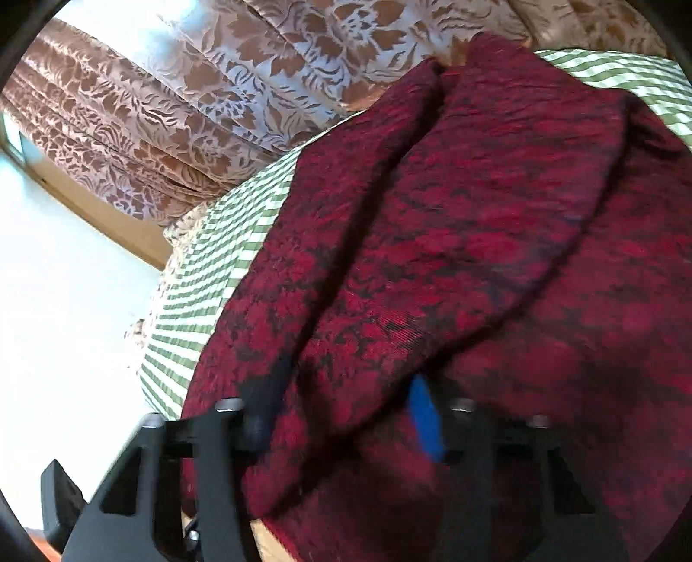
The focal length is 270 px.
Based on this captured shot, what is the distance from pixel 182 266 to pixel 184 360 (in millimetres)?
371

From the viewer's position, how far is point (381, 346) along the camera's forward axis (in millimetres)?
111

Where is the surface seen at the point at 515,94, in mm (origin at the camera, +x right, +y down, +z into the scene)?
(138, -161, 142)

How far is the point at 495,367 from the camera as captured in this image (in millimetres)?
98

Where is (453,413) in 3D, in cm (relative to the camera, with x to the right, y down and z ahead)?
(3.3, 3.9, 7.3)

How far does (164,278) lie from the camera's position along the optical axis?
0.82 m

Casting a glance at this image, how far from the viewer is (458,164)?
14.9cm

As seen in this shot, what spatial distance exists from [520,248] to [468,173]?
0.220 feet

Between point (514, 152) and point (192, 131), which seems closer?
point (514, 152)

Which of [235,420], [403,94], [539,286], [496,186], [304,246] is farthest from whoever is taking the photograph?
[403,94]

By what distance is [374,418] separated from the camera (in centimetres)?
10.7

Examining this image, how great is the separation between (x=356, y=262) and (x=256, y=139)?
20.23 inches

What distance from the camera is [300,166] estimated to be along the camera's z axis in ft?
0.93

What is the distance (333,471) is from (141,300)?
192.7 cm

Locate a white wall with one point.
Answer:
(65, 281)

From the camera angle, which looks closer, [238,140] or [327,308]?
[327,308]

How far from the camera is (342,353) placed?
121 mm

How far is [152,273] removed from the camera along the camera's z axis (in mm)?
1556
